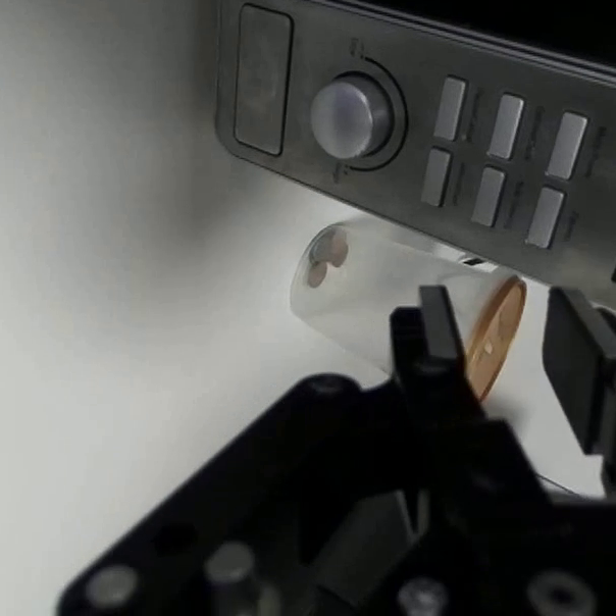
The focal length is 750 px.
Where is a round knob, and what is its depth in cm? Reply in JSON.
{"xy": [349, 104], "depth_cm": 26.0}
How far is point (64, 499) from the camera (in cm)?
34.3
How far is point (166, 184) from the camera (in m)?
0.325
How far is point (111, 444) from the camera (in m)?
0.358
